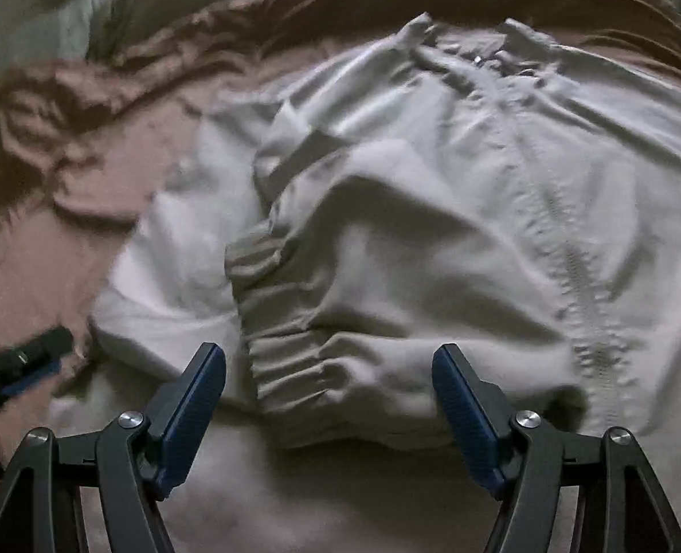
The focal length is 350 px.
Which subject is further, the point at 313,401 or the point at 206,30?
the point at 206,30

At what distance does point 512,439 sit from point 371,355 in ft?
0.242

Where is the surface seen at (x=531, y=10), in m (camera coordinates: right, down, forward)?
(0.287, -0.386, 0.372)

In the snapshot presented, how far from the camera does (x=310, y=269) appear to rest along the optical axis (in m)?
0.169

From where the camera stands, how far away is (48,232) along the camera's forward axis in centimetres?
35.2

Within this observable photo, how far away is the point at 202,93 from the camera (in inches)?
17.83

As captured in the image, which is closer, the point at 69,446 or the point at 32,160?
the point at 69,446

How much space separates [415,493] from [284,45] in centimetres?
55.1

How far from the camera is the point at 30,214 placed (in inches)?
15.59

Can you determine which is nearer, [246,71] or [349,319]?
[349,319]

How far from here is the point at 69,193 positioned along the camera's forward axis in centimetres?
39.4

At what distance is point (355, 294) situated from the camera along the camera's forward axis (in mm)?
155

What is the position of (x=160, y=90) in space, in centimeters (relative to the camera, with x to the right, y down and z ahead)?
(-28.9, -29.7, 47.7)

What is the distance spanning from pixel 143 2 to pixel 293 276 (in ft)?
2.858

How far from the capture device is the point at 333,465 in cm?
16.0

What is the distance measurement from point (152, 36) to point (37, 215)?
49.4cm

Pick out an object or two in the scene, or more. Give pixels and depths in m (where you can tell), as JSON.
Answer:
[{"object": "jacket", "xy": [447, 224], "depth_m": 0.154}, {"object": "zip", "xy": [578, 282]}]

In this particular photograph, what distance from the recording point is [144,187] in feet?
1.158
